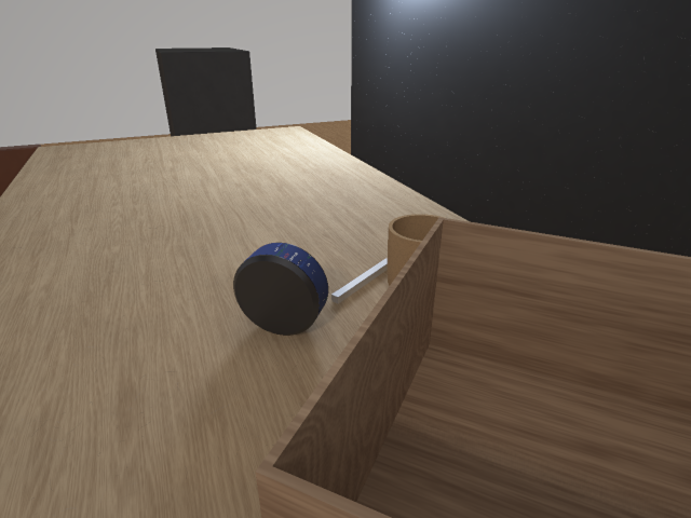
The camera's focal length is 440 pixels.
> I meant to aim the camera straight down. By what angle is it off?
63 deg
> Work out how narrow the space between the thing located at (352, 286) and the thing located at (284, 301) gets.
3.9cm
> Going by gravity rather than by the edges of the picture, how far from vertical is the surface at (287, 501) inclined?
0 deg
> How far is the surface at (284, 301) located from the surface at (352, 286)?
10.8cm
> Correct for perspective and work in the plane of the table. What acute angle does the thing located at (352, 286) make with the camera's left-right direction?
52 deg
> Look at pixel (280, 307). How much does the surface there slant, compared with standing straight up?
0 deg
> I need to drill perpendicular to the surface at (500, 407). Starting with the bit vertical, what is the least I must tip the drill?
0 deg
